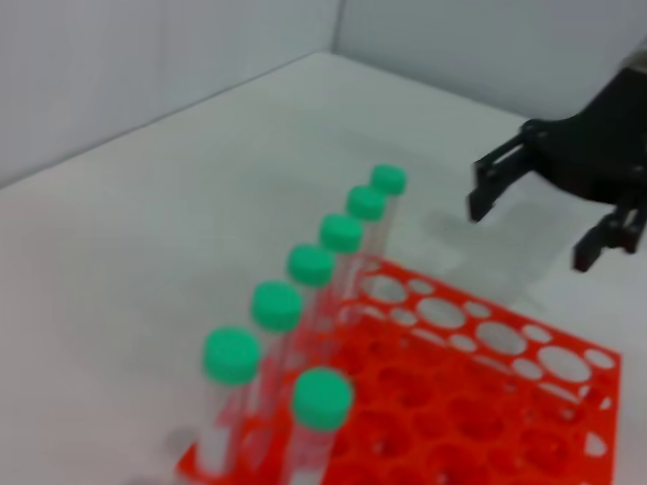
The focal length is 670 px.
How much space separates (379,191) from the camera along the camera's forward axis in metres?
0.356

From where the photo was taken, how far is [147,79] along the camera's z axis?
0.597m

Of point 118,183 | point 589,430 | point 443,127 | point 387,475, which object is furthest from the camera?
point 443,127

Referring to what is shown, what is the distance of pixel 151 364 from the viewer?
1.233 feet

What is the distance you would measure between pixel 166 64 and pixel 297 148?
5.52 inches

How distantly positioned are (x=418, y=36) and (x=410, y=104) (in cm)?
11.5

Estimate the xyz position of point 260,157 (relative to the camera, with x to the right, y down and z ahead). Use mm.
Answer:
(-58, -79, 618)

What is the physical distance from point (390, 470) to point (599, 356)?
0.236 metres

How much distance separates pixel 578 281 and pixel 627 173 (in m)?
0.156

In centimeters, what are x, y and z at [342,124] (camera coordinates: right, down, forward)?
(2.0, -12.8, 72.7)

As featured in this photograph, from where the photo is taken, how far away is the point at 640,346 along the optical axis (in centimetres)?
49.1

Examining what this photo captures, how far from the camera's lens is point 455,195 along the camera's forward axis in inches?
25.15

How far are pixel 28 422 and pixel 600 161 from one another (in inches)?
14.04

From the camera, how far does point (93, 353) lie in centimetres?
37.4

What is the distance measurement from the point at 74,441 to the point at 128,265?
0.482ft

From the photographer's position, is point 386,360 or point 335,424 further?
point 386,360

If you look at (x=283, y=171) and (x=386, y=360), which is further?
(x=283, y=171)

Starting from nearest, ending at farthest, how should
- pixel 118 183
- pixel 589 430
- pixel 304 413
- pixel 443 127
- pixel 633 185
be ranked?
pixel 304 413 < pixel 589 430 < pixel 633 185 < pixel 118 183 < pixel 443 127

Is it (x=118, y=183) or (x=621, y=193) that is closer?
(x=621, y=193)

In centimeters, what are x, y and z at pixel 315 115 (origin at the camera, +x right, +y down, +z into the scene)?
(-0.8, -13.8, 73.2)

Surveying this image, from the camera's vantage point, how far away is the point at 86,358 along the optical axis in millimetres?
370

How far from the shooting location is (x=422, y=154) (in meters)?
0.705

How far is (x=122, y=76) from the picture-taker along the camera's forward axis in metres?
0.565
